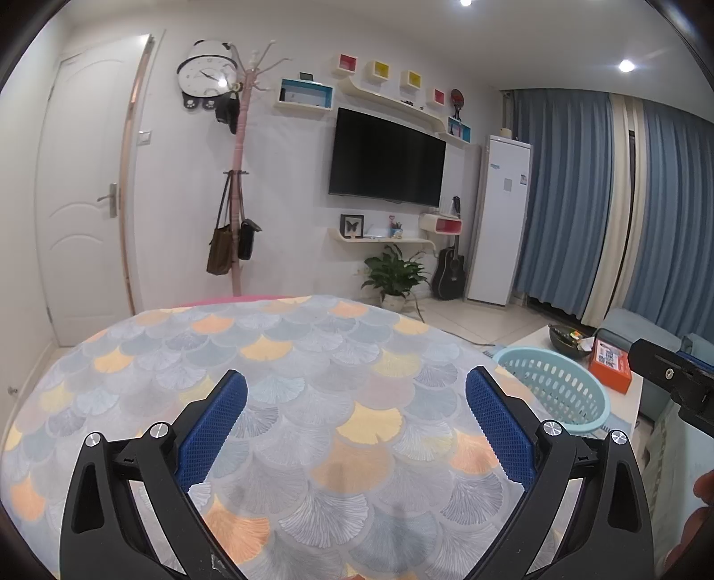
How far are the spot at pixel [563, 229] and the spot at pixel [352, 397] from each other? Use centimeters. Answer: About 284.0 cm.
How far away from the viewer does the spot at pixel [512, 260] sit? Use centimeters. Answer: About 235.4 cm.
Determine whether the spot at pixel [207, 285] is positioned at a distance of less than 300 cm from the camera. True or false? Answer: True.
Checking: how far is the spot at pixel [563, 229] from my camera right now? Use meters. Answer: About 2.083 m.
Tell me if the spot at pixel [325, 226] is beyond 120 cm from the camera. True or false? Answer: True.
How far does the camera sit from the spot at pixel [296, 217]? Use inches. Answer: About 67.5 in.
